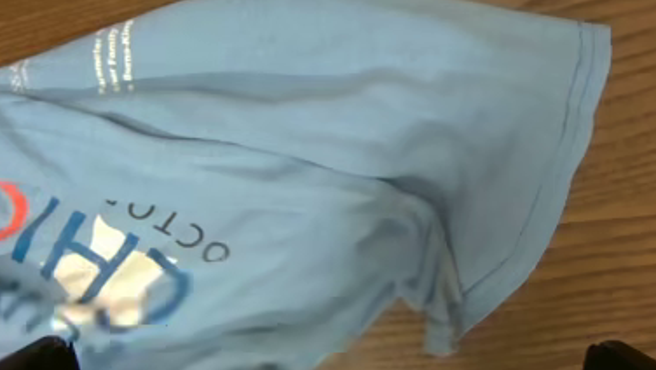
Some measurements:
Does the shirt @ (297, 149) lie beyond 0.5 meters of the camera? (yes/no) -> no
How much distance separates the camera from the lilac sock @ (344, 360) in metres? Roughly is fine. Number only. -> no lilac sock visible
